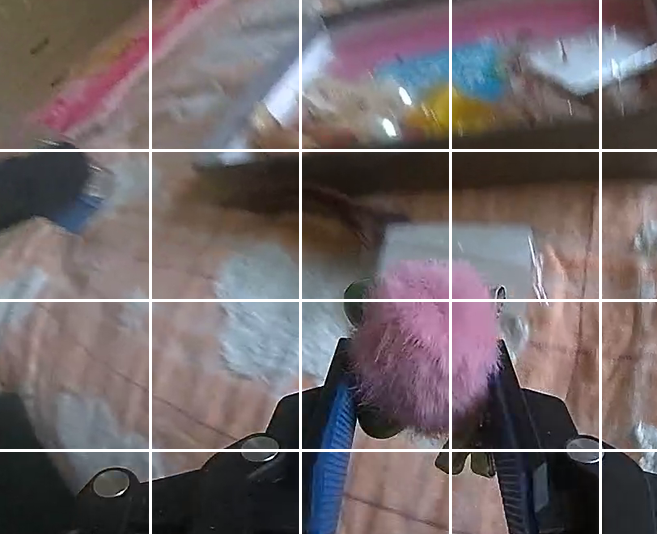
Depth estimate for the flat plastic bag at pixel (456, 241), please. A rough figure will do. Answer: 22 cm
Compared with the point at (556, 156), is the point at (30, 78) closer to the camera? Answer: No
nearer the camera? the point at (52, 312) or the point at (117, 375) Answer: The point at (117, 375)
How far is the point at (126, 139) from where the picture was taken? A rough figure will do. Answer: 57 cm
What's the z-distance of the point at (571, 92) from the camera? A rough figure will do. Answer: 20 cm
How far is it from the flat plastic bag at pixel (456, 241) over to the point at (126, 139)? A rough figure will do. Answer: 50 cm
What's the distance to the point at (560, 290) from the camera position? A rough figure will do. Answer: 19 cm
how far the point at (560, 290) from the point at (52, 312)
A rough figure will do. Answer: 40 cm
